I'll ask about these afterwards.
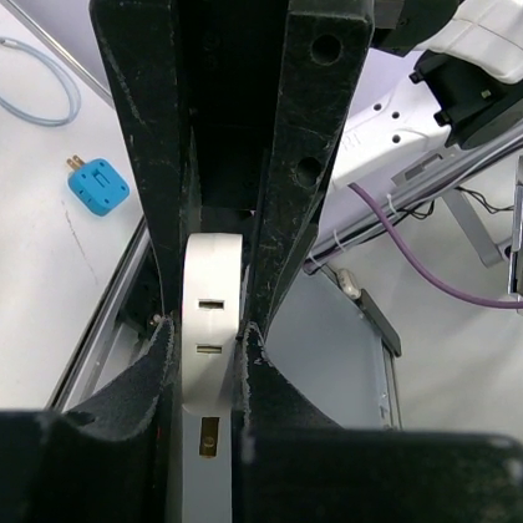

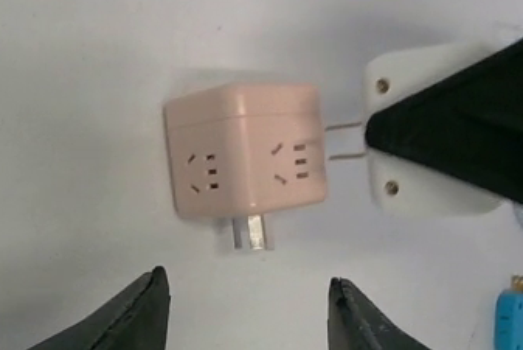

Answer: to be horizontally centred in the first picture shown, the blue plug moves right.
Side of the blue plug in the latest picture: right.
